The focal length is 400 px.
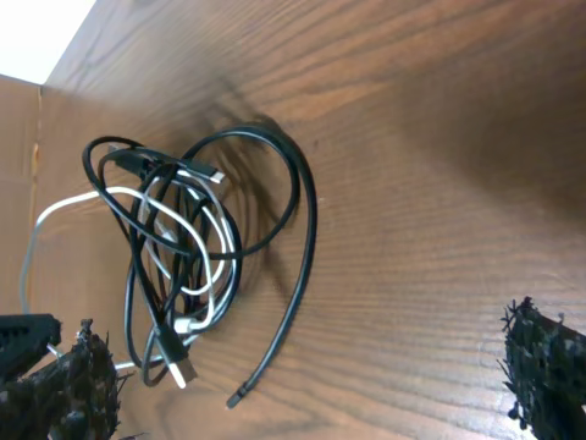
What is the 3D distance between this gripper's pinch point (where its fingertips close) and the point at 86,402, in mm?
47

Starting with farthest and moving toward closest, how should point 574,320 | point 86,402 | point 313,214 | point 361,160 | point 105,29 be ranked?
point 105,29 > point 313,214 > point 361,160 > point 574,320 > point 86,402

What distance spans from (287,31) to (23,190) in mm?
779

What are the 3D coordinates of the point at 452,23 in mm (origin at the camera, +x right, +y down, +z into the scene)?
(74, -91, 183)

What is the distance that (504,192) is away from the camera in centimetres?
16.1

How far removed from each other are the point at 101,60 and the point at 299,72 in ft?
1.39

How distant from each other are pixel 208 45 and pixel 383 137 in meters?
0.21

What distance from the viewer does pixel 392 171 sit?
0.659ft

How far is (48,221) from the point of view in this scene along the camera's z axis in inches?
27.87

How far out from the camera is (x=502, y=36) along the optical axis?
16.6 cm

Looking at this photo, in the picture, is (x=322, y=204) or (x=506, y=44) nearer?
(x=506, y=44)

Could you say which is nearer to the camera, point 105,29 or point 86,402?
point 86,402

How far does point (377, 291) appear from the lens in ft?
0.66

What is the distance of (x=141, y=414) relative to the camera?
0.39m

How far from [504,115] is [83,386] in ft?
0.57

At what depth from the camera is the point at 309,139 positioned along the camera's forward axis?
246 millimetres

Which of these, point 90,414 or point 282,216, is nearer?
point 90,414

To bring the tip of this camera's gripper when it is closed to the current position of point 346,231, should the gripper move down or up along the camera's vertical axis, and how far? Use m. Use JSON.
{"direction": "up", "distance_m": 0.028}

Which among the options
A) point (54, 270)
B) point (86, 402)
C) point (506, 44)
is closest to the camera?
point (86, 402)

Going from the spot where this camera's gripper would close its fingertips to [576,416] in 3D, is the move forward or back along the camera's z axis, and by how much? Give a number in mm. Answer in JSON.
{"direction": "back", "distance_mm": 31}

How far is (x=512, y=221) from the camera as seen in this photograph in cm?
15.9

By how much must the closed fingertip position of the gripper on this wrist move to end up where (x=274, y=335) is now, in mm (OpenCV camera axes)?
(-13, 40, 162)

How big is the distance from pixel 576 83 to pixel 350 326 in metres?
0.15

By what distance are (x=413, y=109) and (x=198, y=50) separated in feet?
0.78

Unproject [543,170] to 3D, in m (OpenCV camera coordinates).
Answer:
(0.097, -0.019, 0.151)

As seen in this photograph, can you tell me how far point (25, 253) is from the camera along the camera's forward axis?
2.625ft

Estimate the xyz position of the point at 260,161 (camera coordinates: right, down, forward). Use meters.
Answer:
(-0.023, -0.041, 0.279)
